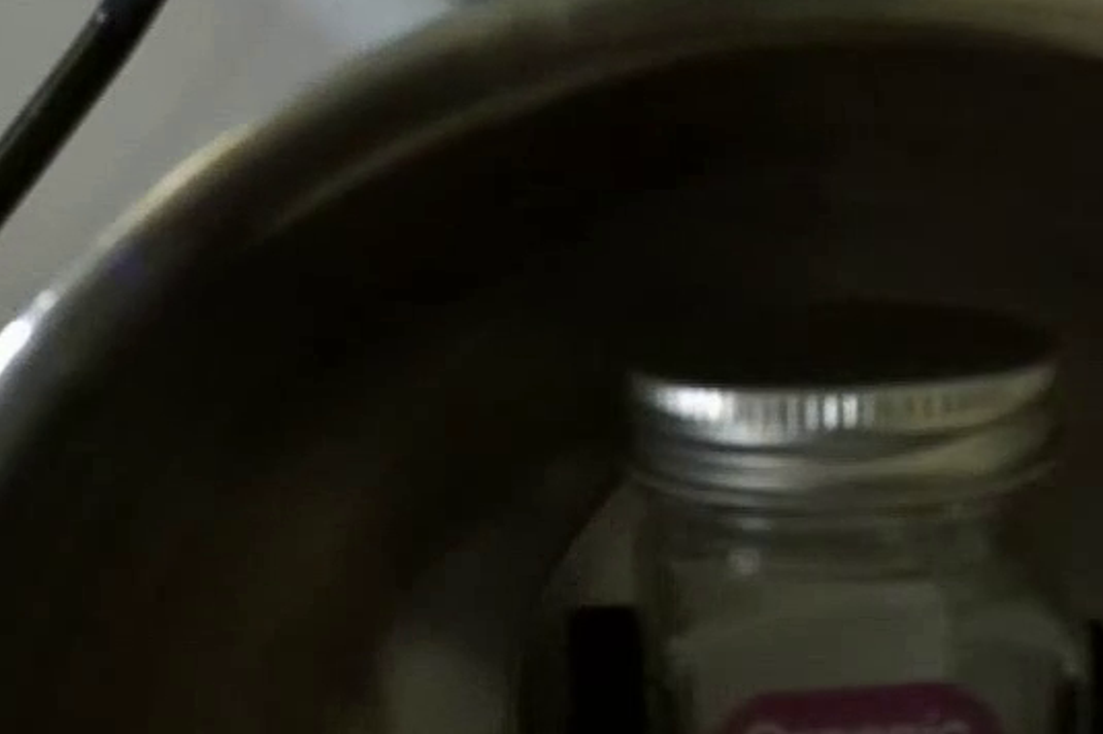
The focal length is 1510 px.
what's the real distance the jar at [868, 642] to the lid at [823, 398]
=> 2.3 cm
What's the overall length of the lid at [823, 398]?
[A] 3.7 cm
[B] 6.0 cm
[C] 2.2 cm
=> [A]
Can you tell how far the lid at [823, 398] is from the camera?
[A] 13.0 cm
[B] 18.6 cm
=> [A]
